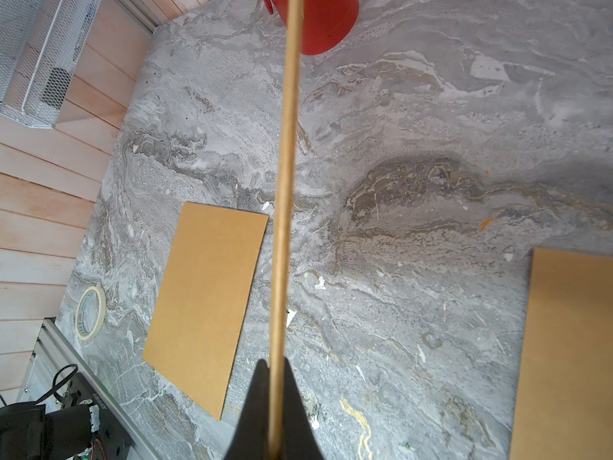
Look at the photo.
From the viewpoint of this photo, the spot at (231, 250) is 34.0 cm away.
The distance of the spot at (88, 182) from the spot at (502, 63) is about 74.6 cm.
Along the camera's viewing axis, the spot at (310, 414) is 25.6 cm out.
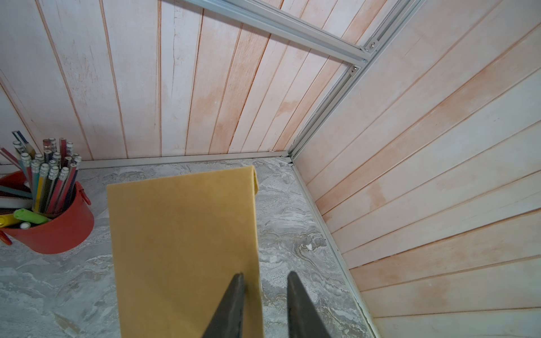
From the viewpoint of this photo, the spot at (432, 211) is 44.9 cm away.
The distance of the spot at (343, 285) from the spot at (242, 207) is about 58.3 cm.
Along the camera's viewing axis, the spot at (134, 12) is 29.3 cm out.
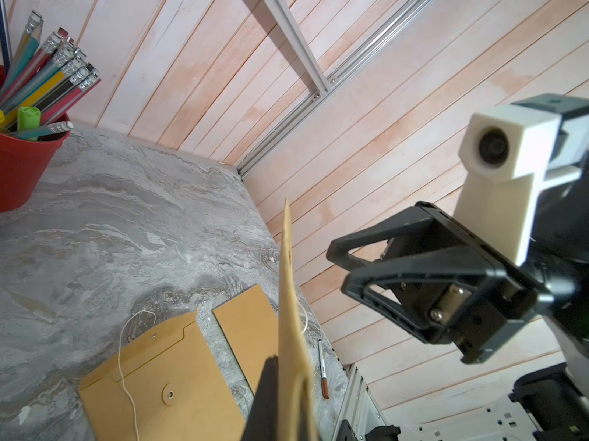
From the viewpoint of this photo, the spot at (457, 254) is 15.9 cm away.
The distance of the spot at (572, 168) from the spot at (465, 119) is about 66.9 cm.
Along the camera's viewing axis, the spot at (179, 365) is 33.4 cm out.
